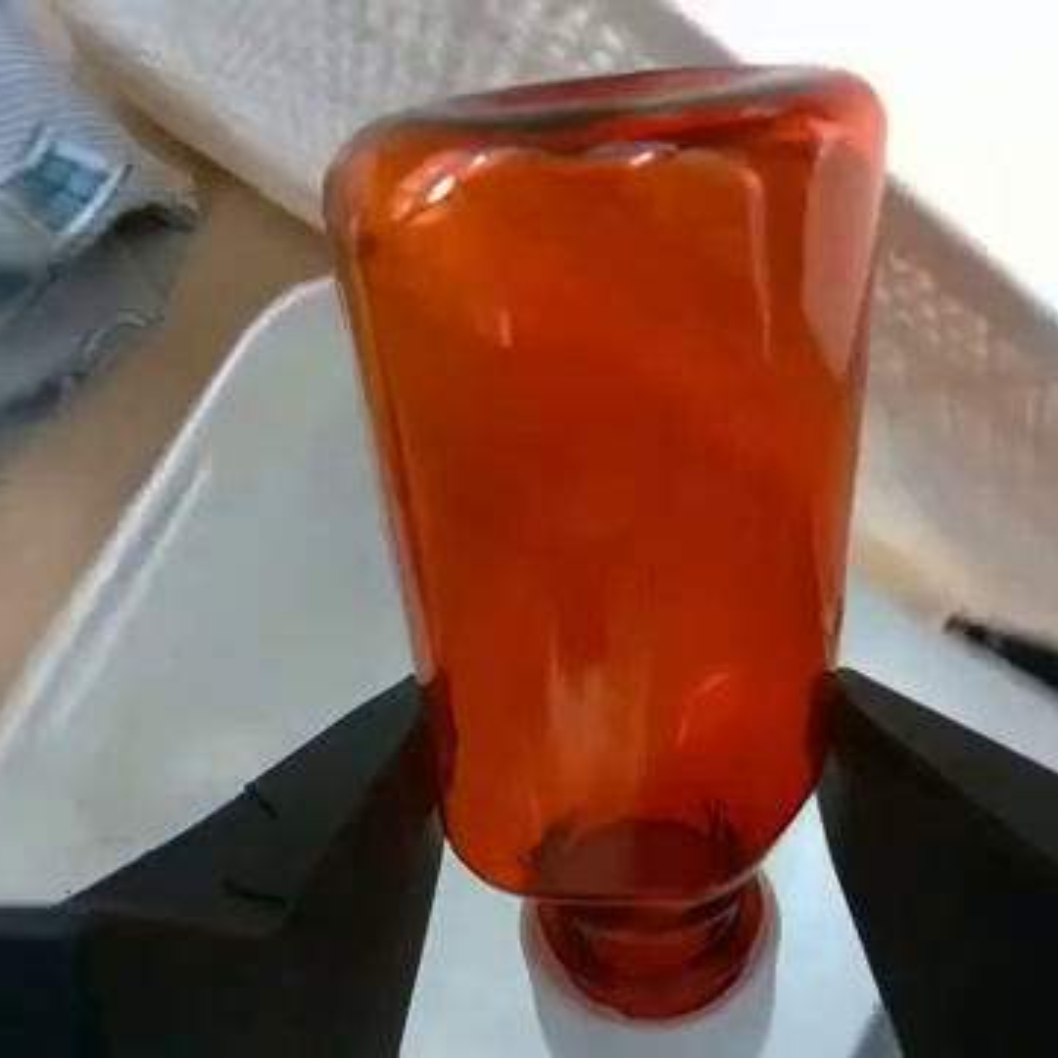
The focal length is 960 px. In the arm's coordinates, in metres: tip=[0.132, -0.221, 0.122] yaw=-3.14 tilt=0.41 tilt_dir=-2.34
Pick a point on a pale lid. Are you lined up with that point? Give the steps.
Pale lid: at (189, 706)
Spot straight below the gripper: (637, 703)
Gap right in the picture ≈ -0.059 m
Gap up in the picture ≈ -0.027 m
Picture right, in the arm's axes = (cos(yaw), sin(yaw)) = (cos(-3.14), sin(-3.14)) = (-1.000, -0.002)
Picture up, in the arm's axes = (-sin(yaw), cos(yaw)) = (0.002, -1.000)
Move = gap right × picture right + gap up × picture up = -0.059 × (-1.000, -0.002) + (-0.027) × (0.002, -1.000) = (0.059, 0.027) m
New position = tip + move = (0.132, -0.221) + (0.059, 0.027) = (0.191, -0.194) m
Length of the move = √(0.059² + 0.027²) = 0.065 m
Lined up (within 0.02 m)? 0.065 ≥ 0.02, so no
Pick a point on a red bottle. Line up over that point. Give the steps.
Red bottle: at (612, 442)
Spot straight below the gripper: (637, 703)
Gap right in the picture ≈ -0.013 m
Gap up in the picture ≈ 0.029 m
Picture right, in the arm's axes = (cos(yaw), sin(yaw)) = (cos(-3.14), sin(-3.14)) = (-1.000, -0.002)
Picture up, in the arm's axes = (-sin(yaw), cos(yaw)) = (0.002, -1.000)
Move = gap right × picture right + gap up × picture up = -0.013 × (-1.000, -0.002) + 0.029 × (0.002, -1.000) = (0.013, -0.029) m
New position = tip + move = (0.132, -0.221) + (0.013, -0.029) = (0.145, -0.250) m
Length of the move = √(0.013² + (-0.029)²) = 0.032 m
Lined up already (within 0.02 m)? 0.032 ≥ 0.02, so no
